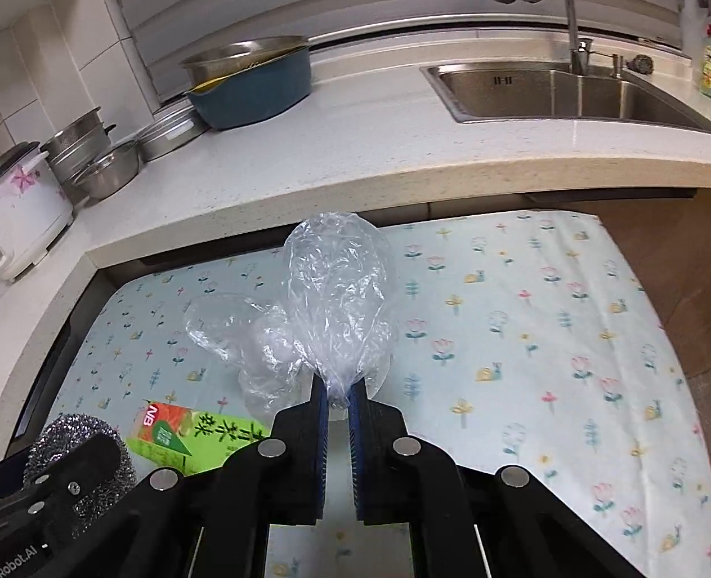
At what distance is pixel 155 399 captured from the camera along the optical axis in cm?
28.9

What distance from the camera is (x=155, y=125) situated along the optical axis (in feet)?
2.247

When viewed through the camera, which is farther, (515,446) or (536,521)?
(515,446)

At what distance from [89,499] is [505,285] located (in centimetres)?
32.6

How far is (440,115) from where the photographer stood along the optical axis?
16.91 inches

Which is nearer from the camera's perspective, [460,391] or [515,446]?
[515,446]

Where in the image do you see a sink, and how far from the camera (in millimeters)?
[562,89], 621 millimeters

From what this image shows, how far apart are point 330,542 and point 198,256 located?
0.380 meters

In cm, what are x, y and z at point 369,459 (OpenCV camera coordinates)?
(0.4, 4.0, 7.6)

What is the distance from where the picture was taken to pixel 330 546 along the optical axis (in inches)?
6.84

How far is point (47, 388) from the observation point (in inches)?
12.50

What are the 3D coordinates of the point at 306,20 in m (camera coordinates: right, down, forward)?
(-0.113, -0.672, 0.679)

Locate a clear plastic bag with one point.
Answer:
[337,298]

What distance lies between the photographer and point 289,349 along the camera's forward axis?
0.444 feet

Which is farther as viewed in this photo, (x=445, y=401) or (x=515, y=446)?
(x=445, y=401)

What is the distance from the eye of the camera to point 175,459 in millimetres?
221

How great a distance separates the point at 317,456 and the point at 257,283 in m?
0.314

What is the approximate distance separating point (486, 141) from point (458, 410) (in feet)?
0.947

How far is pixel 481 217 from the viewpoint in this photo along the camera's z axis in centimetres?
36.3
